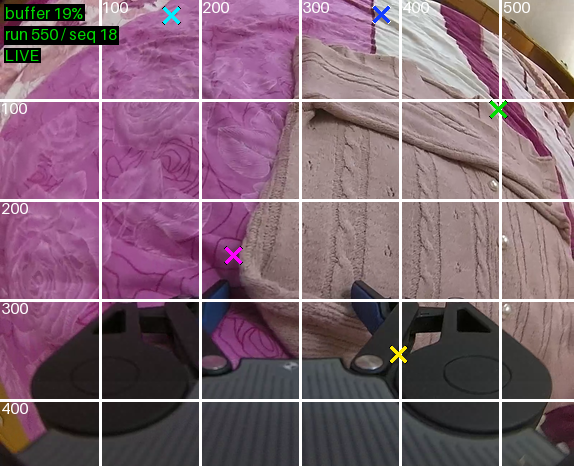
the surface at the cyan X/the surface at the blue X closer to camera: surface at the cyan X
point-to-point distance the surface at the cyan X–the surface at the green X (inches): 25.6
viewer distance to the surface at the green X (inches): 15.4
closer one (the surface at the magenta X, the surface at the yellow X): surface at the yellow X
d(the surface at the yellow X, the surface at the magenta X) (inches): 4.4
